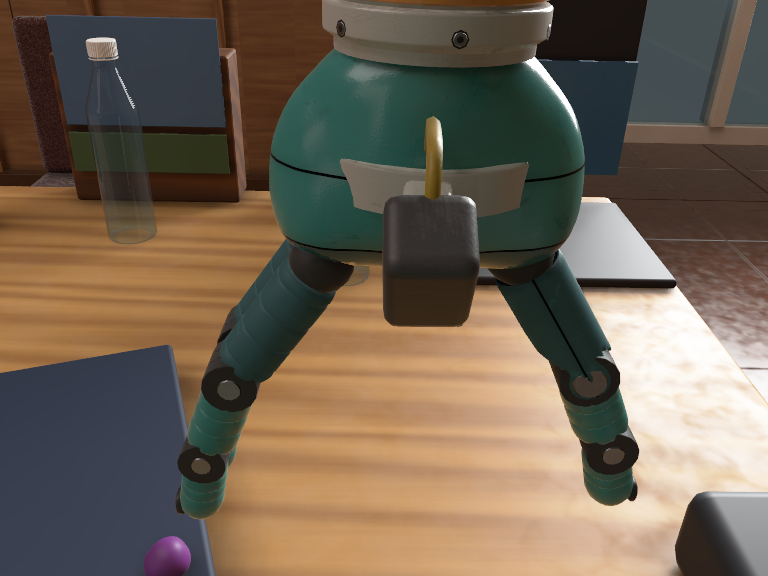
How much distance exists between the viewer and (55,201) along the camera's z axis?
1067 millimetres

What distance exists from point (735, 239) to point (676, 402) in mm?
2498

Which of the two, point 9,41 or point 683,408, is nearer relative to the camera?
point 683,408

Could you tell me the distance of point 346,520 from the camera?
0.527 meters

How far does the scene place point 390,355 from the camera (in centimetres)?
72.1

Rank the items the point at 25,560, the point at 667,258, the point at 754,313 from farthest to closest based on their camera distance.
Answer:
the point at 667,258 → the point at 754,313 → the point at 25,560

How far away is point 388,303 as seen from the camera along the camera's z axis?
0.448 feet

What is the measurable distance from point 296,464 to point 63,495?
6.95 inches

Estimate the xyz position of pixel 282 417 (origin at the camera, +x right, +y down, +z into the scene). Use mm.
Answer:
(-92, 118, 631)

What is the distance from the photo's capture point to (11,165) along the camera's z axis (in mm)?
3010

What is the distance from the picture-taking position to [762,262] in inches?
105.02

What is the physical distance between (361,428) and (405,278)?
0.510 metres

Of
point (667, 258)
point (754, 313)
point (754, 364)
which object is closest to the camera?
point (754, 364)

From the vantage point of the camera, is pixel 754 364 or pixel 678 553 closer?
pixel 678 553

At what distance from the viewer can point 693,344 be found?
2.469 feet

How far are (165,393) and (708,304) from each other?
219.5 centimetres

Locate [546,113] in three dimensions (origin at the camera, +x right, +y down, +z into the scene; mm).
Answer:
(42, -45, 180)

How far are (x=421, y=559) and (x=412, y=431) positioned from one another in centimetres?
13.8

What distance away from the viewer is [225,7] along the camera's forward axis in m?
2.706

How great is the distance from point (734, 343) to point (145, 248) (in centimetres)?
188.4

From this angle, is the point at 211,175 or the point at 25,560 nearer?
the point at 25,560

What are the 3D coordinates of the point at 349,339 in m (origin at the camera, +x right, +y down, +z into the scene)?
(-0.037, 0.055, 0.746)

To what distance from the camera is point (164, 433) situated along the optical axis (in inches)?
21.90
